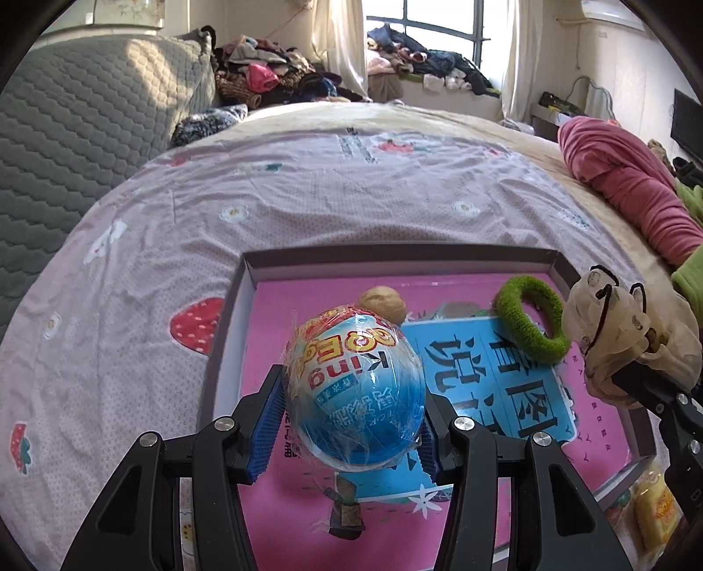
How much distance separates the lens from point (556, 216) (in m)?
0.313

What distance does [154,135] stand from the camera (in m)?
0.584

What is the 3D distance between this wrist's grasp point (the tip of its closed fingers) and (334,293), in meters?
0.088

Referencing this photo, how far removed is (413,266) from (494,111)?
2.872 metres

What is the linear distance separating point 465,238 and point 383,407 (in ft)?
0.748

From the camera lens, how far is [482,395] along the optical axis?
0.499 ft

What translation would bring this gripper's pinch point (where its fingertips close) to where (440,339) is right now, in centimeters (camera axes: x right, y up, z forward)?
(6.6, 0.8, 5.1)

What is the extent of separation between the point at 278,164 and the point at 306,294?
279 millimetres

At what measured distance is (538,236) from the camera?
270 mm

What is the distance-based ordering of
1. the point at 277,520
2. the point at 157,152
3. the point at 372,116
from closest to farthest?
the point at 277,520, the point at 157,152, the point at 372,116

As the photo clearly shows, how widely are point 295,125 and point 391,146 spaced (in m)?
0.395

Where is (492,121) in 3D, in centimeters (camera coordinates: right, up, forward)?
(145.5, 180.2, 198.5)

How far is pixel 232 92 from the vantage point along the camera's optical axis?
1002mm

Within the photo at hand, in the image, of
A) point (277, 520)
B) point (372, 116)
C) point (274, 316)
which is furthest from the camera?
point (372, 116)

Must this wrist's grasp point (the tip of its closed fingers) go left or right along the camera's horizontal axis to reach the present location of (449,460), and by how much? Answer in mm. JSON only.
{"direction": "right", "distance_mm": 30}

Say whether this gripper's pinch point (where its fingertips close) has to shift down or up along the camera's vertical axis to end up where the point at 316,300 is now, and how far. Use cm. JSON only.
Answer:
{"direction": "up", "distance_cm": 3.6}

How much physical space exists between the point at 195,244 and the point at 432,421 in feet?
0.886

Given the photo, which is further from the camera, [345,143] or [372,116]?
[372,116]

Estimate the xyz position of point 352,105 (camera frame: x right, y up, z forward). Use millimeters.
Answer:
(22, 899, 1012)

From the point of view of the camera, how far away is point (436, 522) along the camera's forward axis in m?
0.103

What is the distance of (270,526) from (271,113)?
1.263 metres

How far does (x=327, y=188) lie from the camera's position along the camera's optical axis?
0.315m

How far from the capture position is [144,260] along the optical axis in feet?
0.769

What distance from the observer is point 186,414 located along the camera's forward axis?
5.60 inches

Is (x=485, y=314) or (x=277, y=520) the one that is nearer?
(x=277, y=520)

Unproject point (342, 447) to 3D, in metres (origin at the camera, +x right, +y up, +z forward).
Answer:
(-0.001, -0.043, 0.072)

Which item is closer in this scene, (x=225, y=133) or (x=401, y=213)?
(x=401, y=213)
